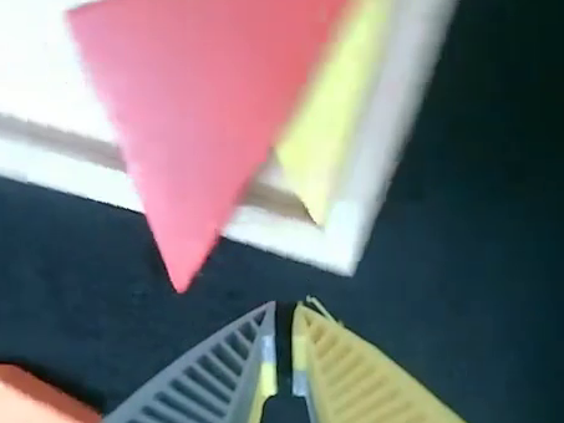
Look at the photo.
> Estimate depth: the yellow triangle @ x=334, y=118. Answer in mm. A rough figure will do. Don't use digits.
One hundred thirty-four millimetres
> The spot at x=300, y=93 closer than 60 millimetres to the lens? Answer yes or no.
No
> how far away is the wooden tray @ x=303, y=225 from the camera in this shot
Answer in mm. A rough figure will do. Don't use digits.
One hundred fifty-one millimetres
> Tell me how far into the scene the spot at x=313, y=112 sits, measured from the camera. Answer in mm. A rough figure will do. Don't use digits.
One hundred thirty-four millimetres
